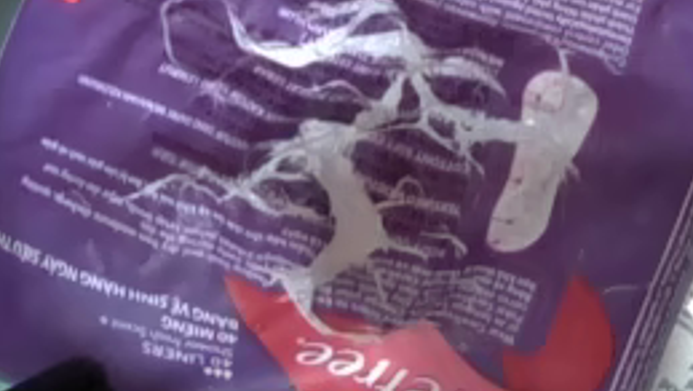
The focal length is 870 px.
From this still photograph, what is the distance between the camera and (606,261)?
0.133m

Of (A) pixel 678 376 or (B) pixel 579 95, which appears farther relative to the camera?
(A) pixel 678 376

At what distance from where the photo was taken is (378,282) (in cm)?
14.1

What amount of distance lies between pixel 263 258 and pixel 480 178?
0.120 feet

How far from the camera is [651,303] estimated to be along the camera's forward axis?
13.3cm

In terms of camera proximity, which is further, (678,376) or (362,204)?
(678,376)

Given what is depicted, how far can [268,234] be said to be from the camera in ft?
0.476

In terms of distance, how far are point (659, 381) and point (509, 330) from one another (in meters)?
0.051

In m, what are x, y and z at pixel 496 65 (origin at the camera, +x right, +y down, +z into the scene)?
(0.024, -0.020, 0.136)

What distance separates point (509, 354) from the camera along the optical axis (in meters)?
0.137

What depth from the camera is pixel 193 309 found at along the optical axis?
150 millimetres

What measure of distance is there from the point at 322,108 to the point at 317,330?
3.5cm

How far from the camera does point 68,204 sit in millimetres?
156

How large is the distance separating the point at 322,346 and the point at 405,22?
0.053 meters

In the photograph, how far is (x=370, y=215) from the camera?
0.141 m

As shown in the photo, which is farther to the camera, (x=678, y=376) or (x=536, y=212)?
(x=678, y=376)

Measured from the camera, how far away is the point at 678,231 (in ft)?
0.433

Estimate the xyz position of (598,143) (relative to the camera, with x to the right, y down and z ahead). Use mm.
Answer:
(39, -8, 133)

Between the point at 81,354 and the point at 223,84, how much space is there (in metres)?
0.051

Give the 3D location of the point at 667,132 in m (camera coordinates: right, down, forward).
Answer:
(0.050, -0.010, 0.131)

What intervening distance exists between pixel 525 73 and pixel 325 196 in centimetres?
3.7
